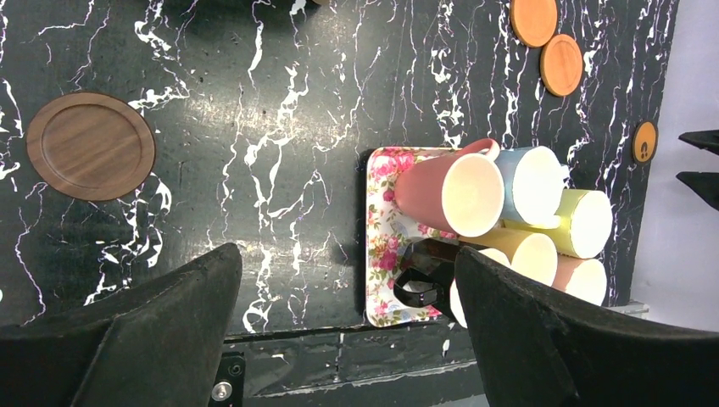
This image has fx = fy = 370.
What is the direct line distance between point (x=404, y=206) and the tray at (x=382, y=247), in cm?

around 5.7 cm

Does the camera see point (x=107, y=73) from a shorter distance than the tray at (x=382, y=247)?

yes

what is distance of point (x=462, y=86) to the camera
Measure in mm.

around 475 mm

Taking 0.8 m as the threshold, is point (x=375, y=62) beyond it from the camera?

no

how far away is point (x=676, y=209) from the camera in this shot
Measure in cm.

around 69.9 cm

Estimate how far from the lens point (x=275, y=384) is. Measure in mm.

around 406 mm

